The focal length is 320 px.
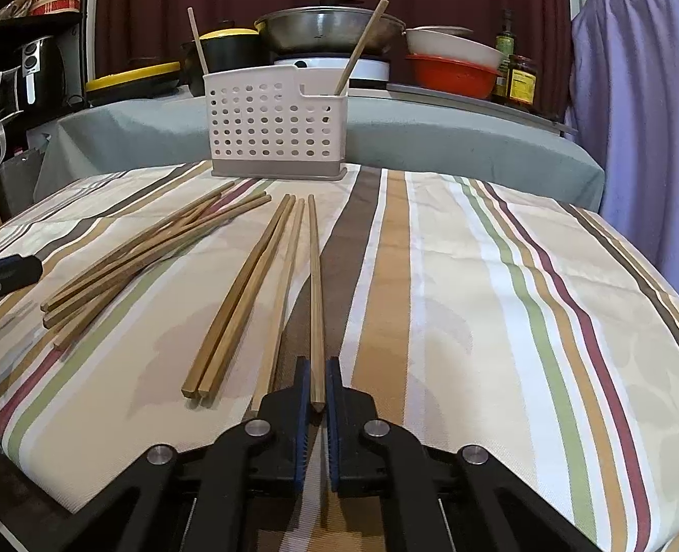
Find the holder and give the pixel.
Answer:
(277,123)

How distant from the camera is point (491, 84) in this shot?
0.52m

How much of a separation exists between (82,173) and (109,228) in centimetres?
59.9

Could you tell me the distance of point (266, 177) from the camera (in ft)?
1.26

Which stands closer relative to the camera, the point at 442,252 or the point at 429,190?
the point at 442,252

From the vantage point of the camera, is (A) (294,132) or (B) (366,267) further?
(A) (294,132)

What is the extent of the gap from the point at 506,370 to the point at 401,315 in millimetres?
65

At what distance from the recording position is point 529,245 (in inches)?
10.18

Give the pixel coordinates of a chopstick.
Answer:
(314, 287)

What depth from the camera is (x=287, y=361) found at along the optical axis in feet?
0.46

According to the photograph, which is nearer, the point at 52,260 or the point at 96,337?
the point at 96,337

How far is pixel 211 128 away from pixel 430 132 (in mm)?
338

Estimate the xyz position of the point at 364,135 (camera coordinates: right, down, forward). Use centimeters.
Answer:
(4.3, -23.3, 48.4)

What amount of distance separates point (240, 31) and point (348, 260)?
692mm

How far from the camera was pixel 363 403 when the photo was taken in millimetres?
93

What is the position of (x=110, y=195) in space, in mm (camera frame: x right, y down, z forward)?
(-330, -122, 357)

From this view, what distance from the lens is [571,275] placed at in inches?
8.61

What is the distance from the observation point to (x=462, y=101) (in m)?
0.51

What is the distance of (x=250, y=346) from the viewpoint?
0.477 feet
